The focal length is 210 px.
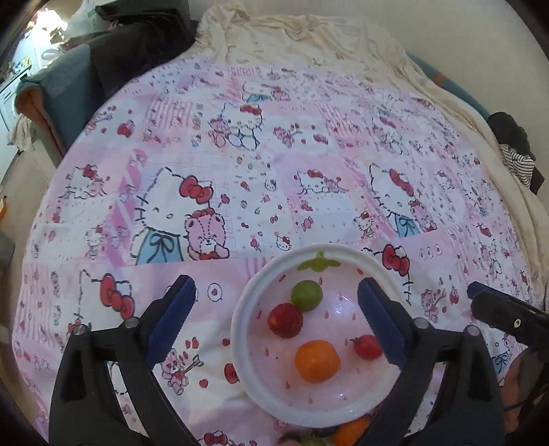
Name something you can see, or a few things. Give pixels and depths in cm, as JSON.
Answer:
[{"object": "patterned sheet", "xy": [274, 171], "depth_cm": 28.8}, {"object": "cream blanket", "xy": [309, 40], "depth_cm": 81.6}]

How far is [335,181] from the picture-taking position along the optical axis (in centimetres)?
29.9

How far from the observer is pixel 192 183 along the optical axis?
24.7 centimetres

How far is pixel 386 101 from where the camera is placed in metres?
0.54

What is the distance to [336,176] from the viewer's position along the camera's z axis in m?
0.30

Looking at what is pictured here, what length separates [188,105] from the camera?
0.32 m

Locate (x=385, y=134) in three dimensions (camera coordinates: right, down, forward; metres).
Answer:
(0.240, -0.188, 0.392)

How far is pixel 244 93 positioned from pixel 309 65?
0.41 metres

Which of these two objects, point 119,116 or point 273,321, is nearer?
point 273,321

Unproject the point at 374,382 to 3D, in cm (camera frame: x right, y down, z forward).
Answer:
(10.8, 17.7, 16.2)

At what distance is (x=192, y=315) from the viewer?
175 mm

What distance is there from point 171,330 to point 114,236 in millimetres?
163

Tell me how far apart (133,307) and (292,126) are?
14.09 inches

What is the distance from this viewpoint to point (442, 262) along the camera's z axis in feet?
0.80

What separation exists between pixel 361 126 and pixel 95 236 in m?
0.48

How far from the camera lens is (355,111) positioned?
0.41 m

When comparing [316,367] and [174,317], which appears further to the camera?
[316,367]

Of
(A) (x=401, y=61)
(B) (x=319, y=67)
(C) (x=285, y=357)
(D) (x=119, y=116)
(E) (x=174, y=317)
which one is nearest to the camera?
(E) (x=174, y=317)
